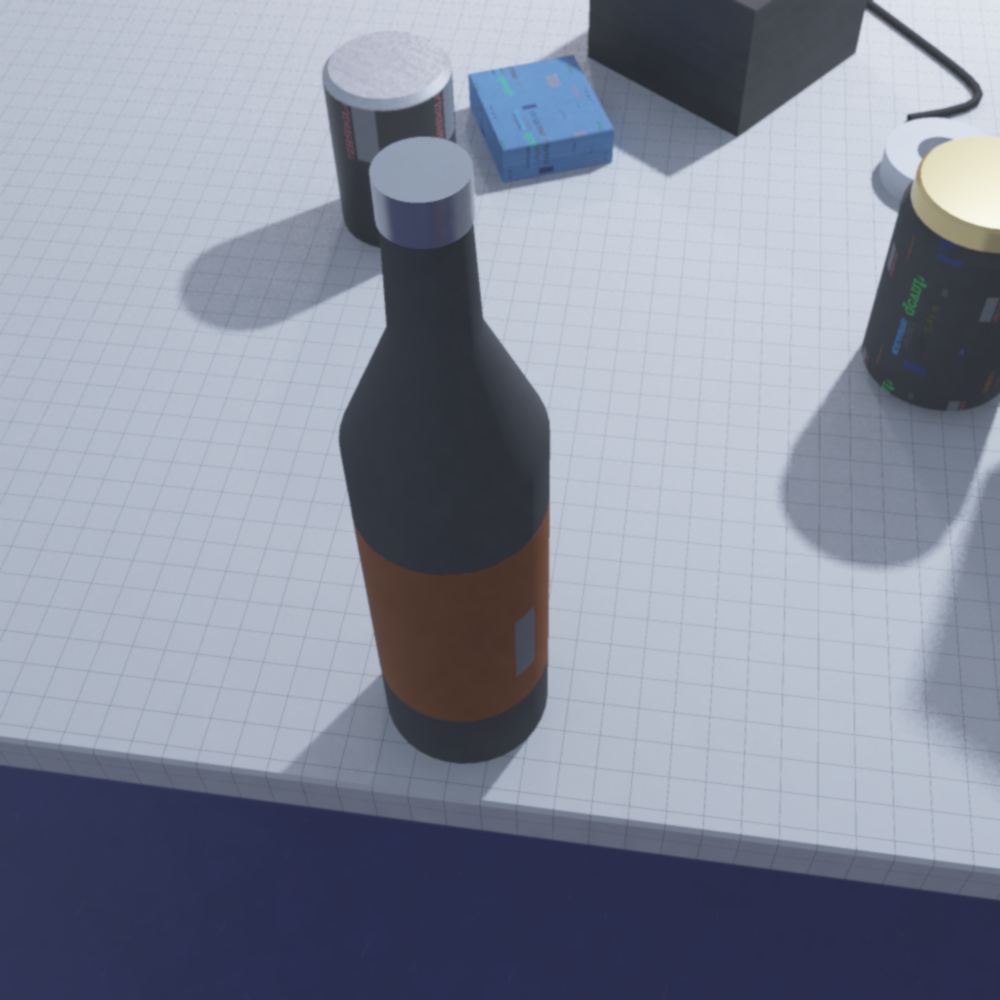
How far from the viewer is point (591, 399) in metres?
0.724

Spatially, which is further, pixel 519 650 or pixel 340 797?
pixel 340 797

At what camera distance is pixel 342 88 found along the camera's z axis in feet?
2.374

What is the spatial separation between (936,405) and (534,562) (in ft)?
1.029

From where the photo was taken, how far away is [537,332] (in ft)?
2.485

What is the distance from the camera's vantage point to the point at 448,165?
37.6 cm

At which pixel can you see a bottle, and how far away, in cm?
(448, 478), 43.6 cm

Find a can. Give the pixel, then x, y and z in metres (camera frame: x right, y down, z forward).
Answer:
(382, 110), at (-0.065, -0.215, 0.718)

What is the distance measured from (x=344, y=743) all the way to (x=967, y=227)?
37.9 cm

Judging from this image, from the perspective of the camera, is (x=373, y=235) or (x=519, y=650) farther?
(x=373, y=235)

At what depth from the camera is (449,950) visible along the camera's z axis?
140.2cm

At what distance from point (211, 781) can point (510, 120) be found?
1.525ft

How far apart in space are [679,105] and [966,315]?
1.032 ft

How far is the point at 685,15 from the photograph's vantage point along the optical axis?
83.5 cm

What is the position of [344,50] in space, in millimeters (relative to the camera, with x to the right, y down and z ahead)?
(-89, -258, 746)

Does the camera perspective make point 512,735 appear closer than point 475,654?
No

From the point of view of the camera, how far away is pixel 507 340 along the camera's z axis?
754 mm

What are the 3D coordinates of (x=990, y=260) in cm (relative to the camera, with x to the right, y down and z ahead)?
(23.5, -11.5, 62.4)

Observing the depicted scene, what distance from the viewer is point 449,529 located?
1.475 feet
